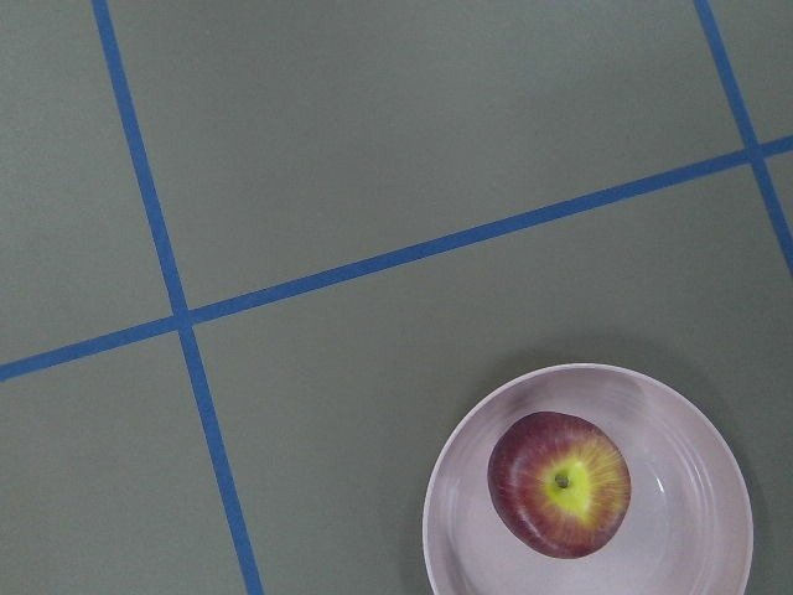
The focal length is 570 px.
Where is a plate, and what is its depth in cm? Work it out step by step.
Location: (705, 521)
Edges: (430, 479), (742, 479)
Size in pixels = 742 - 430 = 312 px
Actual size ≈ 19.1 cm
Depth = focal length * actual size / size in pixels = 570 * 19.1 / 312 = 34.9 cm
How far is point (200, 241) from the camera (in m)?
0.387
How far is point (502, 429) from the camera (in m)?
0.367
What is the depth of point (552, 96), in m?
0.396
